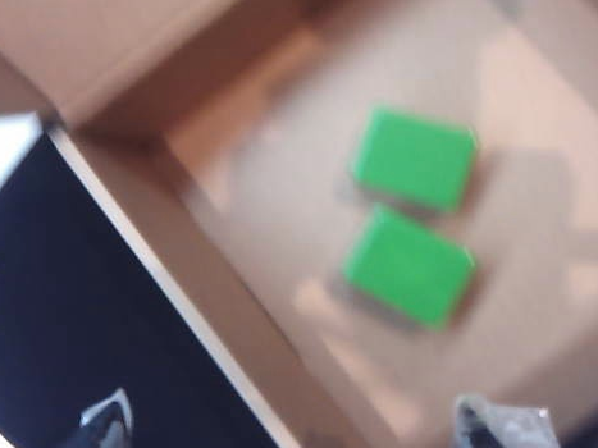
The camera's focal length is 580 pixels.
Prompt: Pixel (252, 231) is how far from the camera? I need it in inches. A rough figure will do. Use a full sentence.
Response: Looking through the camera, pixel (252, 231) is about 10 in away.

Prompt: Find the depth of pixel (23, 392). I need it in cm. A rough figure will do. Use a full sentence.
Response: Measured from the camera, pixel (23, 392) is 28 cm away.

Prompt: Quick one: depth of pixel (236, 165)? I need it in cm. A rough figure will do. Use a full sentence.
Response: Pixel (236, 165) sits 26 cm from the camera.

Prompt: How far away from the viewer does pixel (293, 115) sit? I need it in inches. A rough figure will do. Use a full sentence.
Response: Pixel (293, 115) lies at roughly 10 in from the camera.

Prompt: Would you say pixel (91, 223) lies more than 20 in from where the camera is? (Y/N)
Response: N

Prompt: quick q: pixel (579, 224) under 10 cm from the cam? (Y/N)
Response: N

